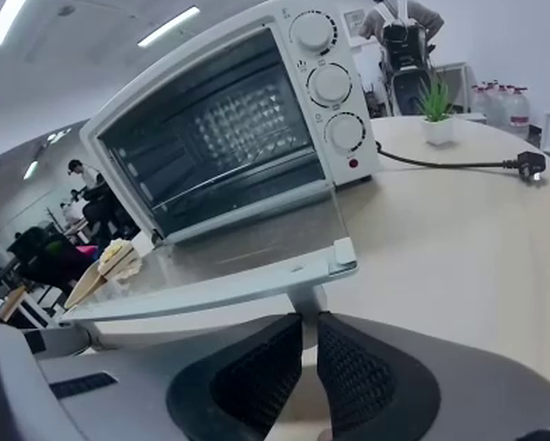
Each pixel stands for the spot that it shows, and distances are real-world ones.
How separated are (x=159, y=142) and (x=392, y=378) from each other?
0.507 metres

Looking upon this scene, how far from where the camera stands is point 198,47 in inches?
8.13

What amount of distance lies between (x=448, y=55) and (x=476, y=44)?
2.009 ft

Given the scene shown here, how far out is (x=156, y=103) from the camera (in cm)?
28.9

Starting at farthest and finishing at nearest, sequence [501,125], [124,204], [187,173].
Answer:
[501,125]
[187,173]
[124,204]

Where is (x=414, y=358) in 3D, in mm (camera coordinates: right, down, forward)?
(46, 49, 57)

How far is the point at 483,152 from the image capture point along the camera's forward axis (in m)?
0.222

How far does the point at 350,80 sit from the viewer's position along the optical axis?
0.679 feet

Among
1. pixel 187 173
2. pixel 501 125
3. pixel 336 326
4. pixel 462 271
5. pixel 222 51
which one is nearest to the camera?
pixel 336 326

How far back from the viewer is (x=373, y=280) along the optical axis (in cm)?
17.0

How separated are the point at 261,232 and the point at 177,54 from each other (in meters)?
0.264

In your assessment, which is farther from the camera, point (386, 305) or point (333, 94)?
point (333, 94)

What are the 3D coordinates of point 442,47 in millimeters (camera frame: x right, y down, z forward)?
(2292, -2512, 1890)

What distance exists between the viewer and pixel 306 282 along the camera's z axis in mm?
98

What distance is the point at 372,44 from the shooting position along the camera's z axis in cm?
322.2

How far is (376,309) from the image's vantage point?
0.484 feet

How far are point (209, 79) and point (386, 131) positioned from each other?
1.367 feet

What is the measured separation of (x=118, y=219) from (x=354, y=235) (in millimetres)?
3153

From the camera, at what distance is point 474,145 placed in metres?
0.245

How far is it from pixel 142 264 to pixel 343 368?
1.546 ft

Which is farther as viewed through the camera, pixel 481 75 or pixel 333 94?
pixel 481 75

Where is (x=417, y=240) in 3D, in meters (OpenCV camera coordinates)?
(0.136, 0.021, 0.176)

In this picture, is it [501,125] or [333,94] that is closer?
[333,94]
